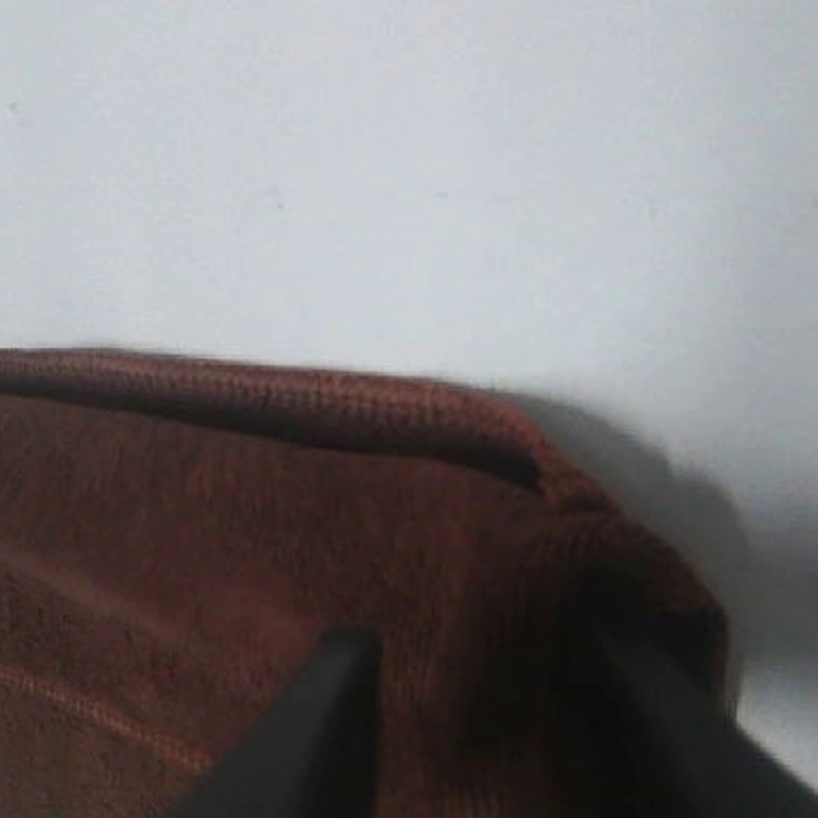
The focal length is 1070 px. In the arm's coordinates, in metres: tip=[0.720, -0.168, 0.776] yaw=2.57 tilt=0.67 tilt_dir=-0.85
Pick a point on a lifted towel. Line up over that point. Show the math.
Lifted towel: pixel (103, 569)
Where the gripper would land: (481, 694)
Offset right in the image ≈ -0.087 m
Offset up in the image ≈ -0.006 m, after correcting for the viewing angle (in raw pixels, the point is above the landing spot)
Image right, in the arm's axes = (cos(yaw), sin(yaw)) = (cos(2.57), sin(2.57)) = (-0.841, 0.541)
Image up, in the arm's axes = (-sin(yaw), cos(yaw)) = (-0.541, -0.841)
Move = offset right × image right + offset up × image up = -0.087 × (-0.841, 0.541) + (-0.006) × (-0.541, -0.841) = (0.076, -0.042) m
New position = tip + move = (0.720, -0.168) + (0.076, -0.042) = (0.796, -0.210) m
Distance to move = √(0.076² + (-0.042)²) = 0.087 m
Lined up before moving (within 0.02 m)? 0.087 ≥ 0.02, so no
